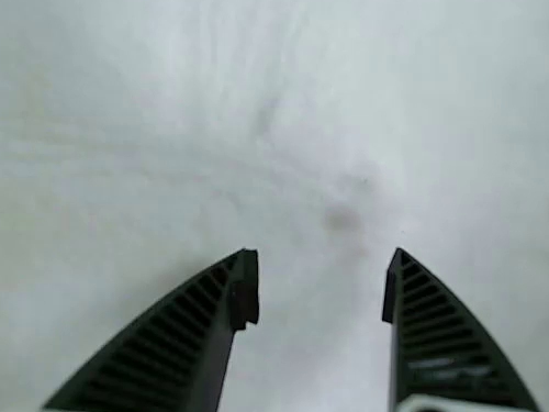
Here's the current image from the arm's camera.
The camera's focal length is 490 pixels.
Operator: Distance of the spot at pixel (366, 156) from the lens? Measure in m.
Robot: 0.134 m
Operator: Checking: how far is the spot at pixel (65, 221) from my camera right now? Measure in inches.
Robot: 5.6 in
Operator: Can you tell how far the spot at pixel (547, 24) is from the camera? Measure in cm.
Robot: 13.0 cm
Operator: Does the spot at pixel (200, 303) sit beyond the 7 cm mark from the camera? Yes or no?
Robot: Yes
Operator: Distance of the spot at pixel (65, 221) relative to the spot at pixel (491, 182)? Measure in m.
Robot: 0.118 m
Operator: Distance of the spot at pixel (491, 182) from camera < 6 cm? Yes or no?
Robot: No
